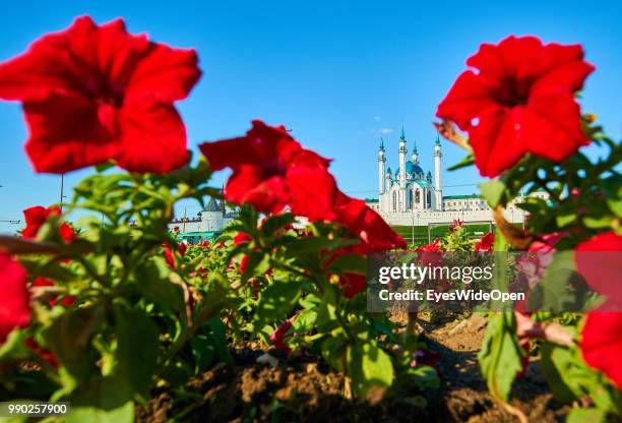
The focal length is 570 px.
Tell me the distance between the camera and the green leaf at (136, 348). Measure in mm. Don't use digits.
Two hundred ninety-eight millimetres.
Looking at this photo, what's the depth of pixel (602, 335) (mm)? Don't use digits.
Two hundred ninety-three millimetres.
Along the viewing direction, how far away is the red petunia flower at (519, 103) (mm)? Don't use digits.
Three hundred one millimetres.
What depth does the camera see pixel (62, 55) at (mm)? Don't use digits.
Two hundred ninety-six millimetres.
